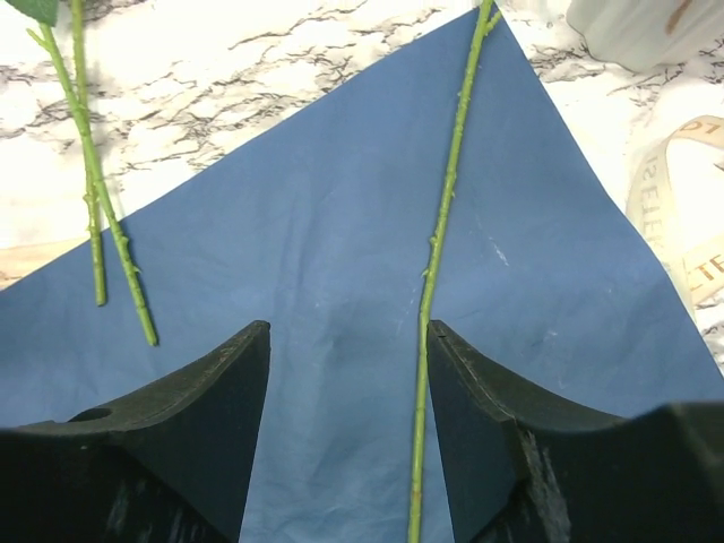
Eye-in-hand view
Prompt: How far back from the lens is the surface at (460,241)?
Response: 24.6 cm

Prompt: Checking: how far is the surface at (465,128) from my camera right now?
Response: 24.7 cm

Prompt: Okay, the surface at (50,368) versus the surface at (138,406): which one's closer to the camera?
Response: the surface at (138,406)

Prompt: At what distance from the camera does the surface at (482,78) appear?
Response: 24.7 cm

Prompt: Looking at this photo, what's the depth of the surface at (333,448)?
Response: 24.7 cm

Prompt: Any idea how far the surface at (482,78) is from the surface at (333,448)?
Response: 22.3 cm

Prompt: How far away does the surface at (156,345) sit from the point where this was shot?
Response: 25.5 cm

